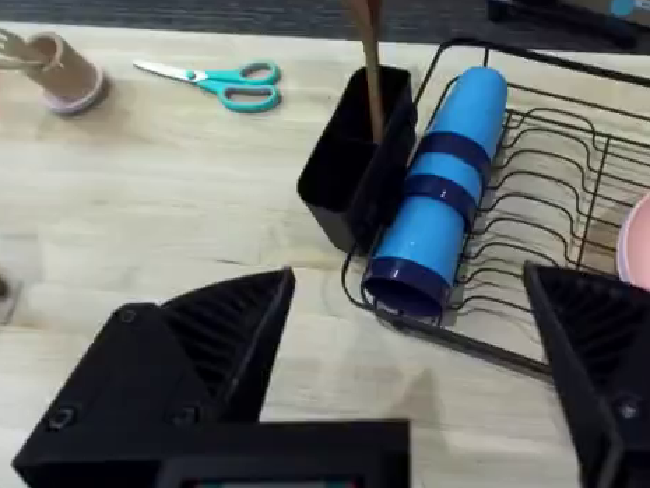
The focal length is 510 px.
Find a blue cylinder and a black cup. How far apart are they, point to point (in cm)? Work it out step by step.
Blue cylinder: at (410, 278), depth ~ 41.8 cm
Black cup: at (362, 202), depth ~ 42.8 cm
Difference in the image plane ~ 7.5 cm
Depth difference = 42.8 - 41.8 = 1.0 cm
Total distance = sqrt(difference in the image plane**2 + depth difference**2) = sqrt(7.5**2 + 1.0**2) = 7.6 cm
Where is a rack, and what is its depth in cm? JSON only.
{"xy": [589, 153], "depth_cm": 56.6}
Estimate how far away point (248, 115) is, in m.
0.62
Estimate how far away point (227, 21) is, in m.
1.94
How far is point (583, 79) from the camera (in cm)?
61.6
